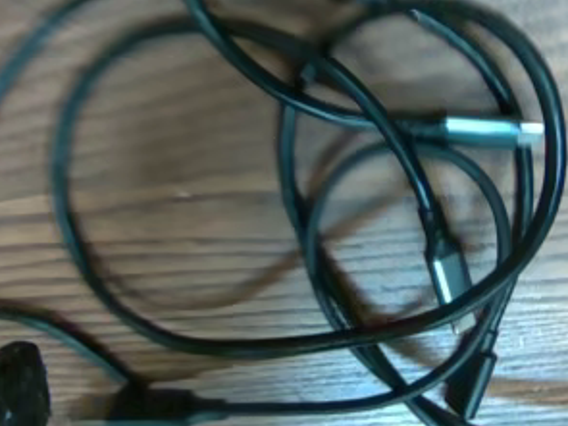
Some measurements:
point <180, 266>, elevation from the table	0.000 metres.
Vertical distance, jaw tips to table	0.095 metres.
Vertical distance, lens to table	0.176 metres.
